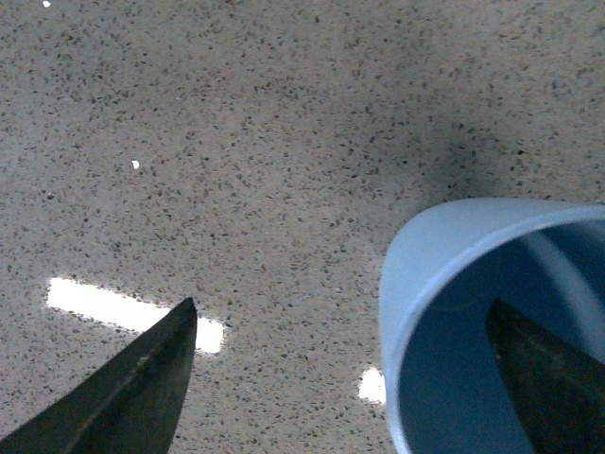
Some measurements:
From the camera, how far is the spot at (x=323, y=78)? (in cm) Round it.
Around 17 centimeters.
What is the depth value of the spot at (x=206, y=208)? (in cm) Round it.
Around 19 centimeters.
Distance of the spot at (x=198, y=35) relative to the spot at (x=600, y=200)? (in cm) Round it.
Around 20 centimeters.
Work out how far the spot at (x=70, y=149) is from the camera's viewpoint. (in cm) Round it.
Around 19 centimeters.
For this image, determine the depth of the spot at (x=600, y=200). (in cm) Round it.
Around 17 centimeters.
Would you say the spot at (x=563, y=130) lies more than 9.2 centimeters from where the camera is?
Yes.
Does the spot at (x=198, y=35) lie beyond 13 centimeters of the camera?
Yes.
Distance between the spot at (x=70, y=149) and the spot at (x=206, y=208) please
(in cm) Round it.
Around 8 centimeters.
